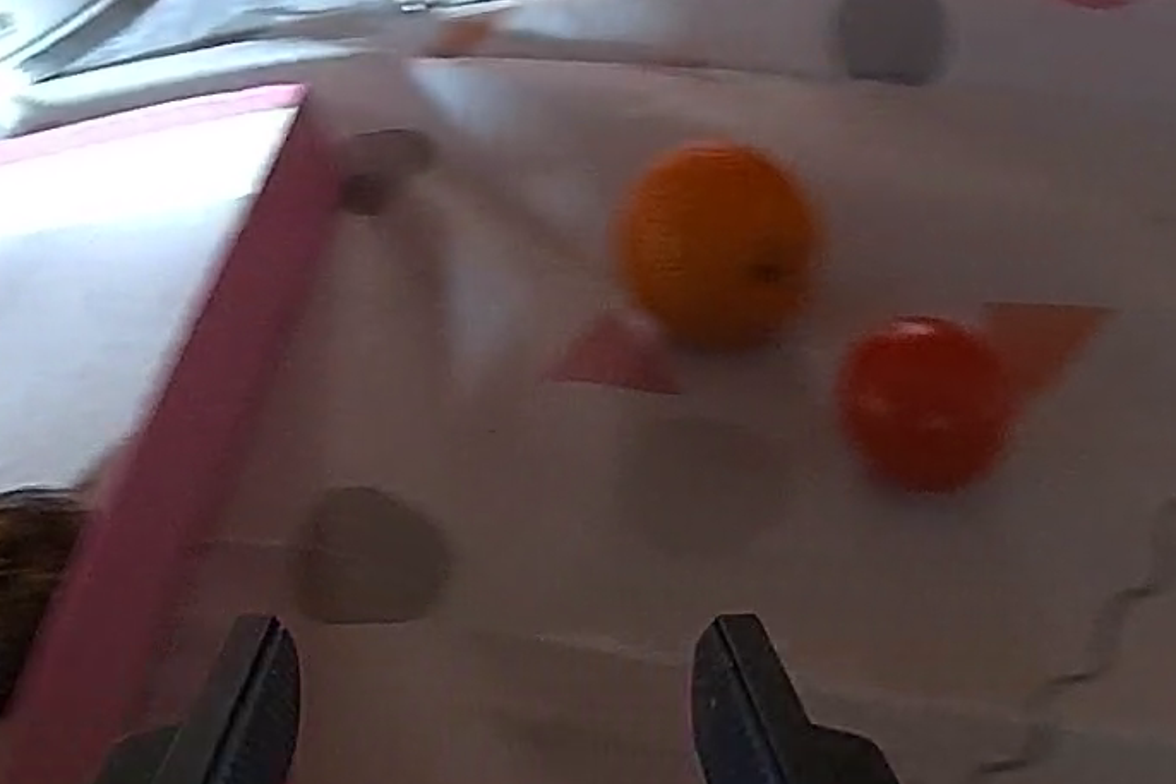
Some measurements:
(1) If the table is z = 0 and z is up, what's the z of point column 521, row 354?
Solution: It's 0.0 cm up.
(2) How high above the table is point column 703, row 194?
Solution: It's 3.0 cm up.
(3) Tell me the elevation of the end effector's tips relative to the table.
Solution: The drop is 3.9 cm.
